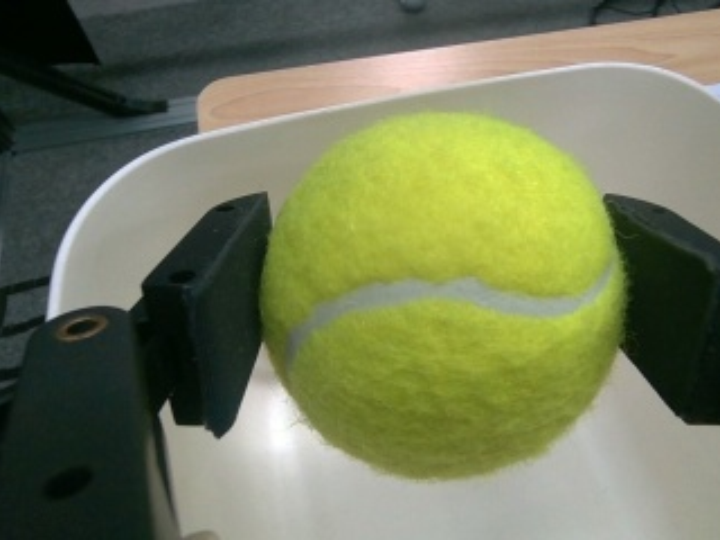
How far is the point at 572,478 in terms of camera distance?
215mm

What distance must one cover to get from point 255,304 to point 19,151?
1369 millimetres

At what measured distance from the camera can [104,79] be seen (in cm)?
130.0

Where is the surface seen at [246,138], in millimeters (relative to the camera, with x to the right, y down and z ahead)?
(-31, -37, 139)

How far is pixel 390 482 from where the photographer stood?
0.219 meters

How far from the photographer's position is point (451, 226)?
71 millimetres

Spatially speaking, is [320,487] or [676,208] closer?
[676,208]

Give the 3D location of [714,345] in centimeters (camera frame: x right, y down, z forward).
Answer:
(5.5, 1.2, 7.1)

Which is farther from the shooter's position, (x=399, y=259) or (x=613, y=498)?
(x=613, y=498)

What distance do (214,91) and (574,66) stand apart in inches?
11.48

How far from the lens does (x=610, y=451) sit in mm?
214

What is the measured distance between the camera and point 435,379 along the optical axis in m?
0.072

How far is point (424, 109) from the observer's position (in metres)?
0.145

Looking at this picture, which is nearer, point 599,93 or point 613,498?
point 599,93

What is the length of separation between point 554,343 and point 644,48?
41.4 cm

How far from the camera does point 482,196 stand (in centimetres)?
7.2

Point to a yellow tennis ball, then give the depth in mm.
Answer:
[444, 293], 71 mm
